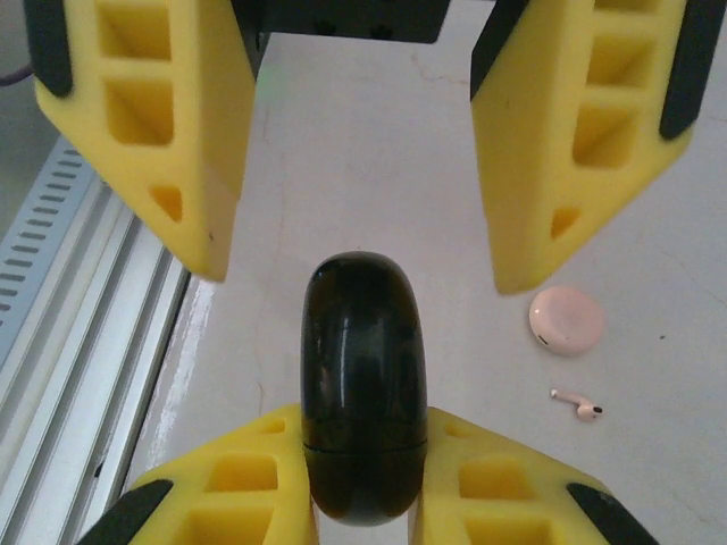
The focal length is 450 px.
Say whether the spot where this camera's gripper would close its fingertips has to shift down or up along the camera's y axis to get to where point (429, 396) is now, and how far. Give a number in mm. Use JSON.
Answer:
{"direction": "down", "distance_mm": 47}

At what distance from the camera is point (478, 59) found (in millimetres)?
102

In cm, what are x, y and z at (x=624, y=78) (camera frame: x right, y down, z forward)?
(4.4, -3.2, 7.3)

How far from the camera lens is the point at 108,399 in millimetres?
272

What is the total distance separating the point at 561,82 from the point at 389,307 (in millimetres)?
45

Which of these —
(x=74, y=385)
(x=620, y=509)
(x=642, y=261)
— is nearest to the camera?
(x=620, y=509)

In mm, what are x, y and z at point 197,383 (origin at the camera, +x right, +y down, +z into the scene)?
(-104, 70, 281)

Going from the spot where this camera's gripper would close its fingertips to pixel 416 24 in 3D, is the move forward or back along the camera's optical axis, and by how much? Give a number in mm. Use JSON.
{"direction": "forward", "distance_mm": 21}

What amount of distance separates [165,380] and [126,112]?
0.801ft

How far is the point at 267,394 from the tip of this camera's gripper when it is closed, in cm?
20.2

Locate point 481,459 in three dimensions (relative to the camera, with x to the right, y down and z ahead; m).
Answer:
(0.019, 0.030, 0.070)

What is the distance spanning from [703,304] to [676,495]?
0.480 feet

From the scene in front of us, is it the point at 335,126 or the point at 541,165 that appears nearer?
the point at 541,165

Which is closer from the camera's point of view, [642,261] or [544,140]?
[544,140]

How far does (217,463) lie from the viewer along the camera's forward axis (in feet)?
0.224

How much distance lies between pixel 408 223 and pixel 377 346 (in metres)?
0.288

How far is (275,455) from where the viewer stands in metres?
0.071

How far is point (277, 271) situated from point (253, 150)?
0.372ft

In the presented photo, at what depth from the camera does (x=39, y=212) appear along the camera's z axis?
1.057 feet

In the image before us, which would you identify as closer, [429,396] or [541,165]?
[541,165]

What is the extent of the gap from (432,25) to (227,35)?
0.198 ft

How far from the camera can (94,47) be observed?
0.215ft

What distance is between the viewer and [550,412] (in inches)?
11.51

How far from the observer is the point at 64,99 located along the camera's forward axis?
6.8 cm

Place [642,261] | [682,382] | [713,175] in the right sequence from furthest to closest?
[713,175]
[642,261]
[682,382]

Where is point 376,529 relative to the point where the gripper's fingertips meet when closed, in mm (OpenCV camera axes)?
(7, 114, 161)

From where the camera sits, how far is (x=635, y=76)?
0.234ft
